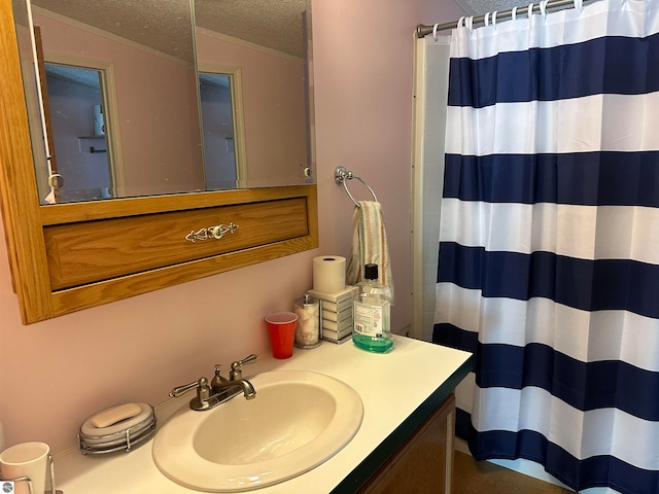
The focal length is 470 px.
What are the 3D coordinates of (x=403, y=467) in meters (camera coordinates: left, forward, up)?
(-0.16, 1.04, -0.49)

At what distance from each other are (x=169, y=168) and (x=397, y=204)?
3.61 ft

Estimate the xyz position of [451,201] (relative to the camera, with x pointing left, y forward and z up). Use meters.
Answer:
(-0.48, 1.84, 0.18)

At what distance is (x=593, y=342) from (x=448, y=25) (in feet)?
4.10

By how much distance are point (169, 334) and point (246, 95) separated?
590mm

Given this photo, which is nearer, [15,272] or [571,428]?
[15,272]

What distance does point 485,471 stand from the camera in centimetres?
195

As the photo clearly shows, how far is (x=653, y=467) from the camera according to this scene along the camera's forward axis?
1.59 metres

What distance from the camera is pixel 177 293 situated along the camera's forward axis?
1072 mm

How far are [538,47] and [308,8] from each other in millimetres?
823

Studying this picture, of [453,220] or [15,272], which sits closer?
[15,272]

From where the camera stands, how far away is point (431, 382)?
1155mm

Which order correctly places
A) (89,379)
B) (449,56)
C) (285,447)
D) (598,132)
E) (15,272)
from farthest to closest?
(449,56)
(598,132)
(285,447)
(89,379)
(15,272)

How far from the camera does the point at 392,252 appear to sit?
73.0 inches

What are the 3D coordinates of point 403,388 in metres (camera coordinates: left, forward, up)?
(-0.18, 1.13, -0.34)

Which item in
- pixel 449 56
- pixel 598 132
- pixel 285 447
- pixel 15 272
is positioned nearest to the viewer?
pixel 15 272

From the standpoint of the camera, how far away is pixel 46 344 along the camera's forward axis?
0.86 meters

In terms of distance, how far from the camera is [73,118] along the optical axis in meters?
0.79

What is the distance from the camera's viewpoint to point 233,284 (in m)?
1.21

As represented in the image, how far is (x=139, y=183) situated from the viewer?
2.88 ft

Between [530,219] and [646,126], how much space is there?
436 millimetres

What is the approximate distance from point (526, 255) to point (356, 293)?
67 cm

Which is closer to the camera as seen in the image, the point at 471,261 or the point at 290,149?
the point at 290,149
